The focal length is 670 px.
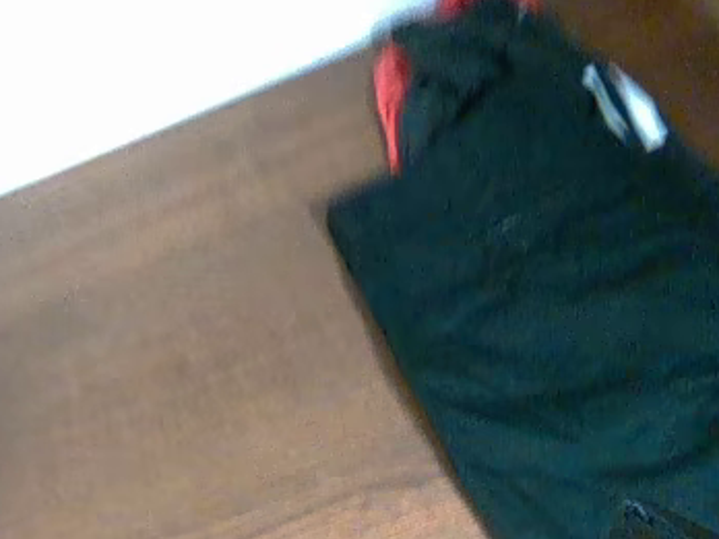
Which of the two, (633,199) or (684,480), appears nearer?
(684,480)

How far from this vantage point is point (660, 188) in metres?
0.561

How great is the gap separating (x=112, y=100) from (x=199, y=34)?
10.5 centimetres

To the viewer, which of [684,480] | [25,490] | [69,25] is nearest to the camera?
[684,480]

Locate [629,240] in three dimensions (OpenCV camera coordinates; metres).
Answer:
(0.205, -0.022, 0.541)

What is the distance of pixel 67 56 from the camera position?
0.560m

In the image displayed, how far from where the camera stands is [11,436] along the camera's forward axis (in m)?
0.524

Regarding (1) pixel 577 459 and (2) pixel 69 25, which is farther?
(2) pixel 69 25

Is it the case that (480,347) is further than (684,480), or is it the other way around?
(480,347)

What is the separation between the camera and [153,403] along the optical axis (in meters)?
0.528

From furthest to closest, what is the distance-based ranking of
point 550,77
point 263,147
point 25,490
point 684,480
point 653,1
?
point 653,1 → point 263,147 → point 550,77 → point 25,490 → point 684,480

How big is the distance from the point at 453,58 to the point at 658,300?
26.4 centimetres

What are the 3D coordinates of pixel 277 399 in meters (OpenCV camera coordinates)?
(-0.065, 0.103, 0.523)

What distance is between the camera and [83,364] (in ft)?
1.801

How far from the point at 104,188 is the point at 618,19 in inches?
20.62

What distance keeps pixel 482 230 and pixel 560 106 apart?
127 mm

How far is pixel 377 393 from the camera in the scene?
519mm

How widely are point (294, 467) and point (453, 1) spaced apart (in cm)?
45.3

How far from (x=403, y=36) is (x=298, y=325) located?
29.4 centimetres

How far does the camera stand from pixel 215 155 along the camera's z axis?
64.1cm

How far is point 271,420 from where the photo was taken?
51.5 centimetres

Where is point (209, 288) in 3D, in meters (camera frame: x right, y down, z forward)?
(-0.132, 0.016, 0.574)

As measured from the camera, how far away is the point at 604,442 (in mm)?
477
